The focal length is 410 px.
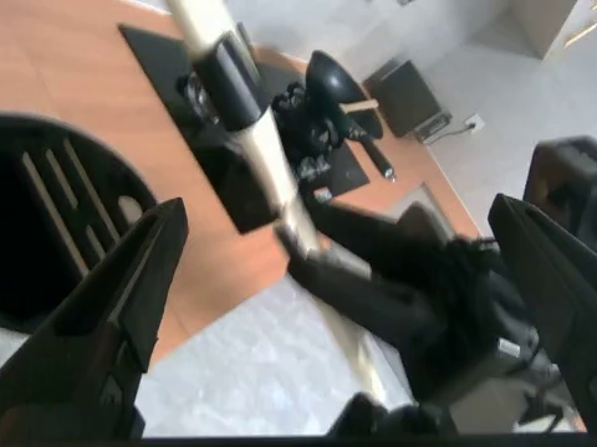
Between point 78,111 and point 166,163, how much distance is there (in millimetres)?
139

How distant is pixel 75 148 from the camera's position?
9.99 inches

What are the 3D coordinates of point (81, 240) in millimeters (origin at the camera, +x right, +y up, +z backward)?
(-123, -10, -231)

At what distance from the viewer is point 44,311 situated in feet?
0.65

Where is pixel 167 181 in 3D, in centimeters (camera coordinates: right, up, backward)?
(-20.1, 6.4, -62.4)

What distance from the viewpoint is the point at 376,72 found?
1.94m

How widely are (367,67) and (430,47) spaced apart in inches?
15.61

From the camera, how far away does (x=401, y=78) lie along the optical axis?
1.99 m

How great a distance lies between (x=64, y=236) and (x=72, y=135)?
70mm

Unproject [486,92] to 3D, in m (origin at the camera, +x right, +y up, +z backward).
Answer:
(1.001, 0.698, -2.101)

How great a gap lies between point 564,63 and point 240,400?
214.0cm

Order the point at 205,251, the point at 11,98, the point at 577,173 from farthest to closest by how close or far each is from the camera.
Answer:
the point at 205,251
the point at 11,98
the point at 577,173

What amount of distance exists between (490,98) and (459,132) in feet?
0.74

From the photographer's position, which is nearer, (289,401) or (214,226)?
(214,226)

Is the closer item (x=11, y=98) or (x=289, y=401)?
(x=11, y=98)

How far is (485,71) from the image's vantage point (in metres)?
2.09

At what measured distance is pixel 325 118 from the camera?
1.00 metres

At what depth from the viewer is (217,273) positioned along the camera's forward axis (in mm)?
619

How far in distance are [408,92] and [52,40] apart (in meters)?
1.71

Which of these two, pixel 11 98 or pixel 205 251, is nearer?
pixel 11 98

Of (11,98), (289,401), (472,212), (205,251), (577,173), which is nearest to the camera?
(577,173)

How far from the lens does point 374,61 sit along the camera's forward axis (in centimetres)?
183.6

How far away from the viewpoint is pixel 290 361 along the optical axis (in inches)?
70.97
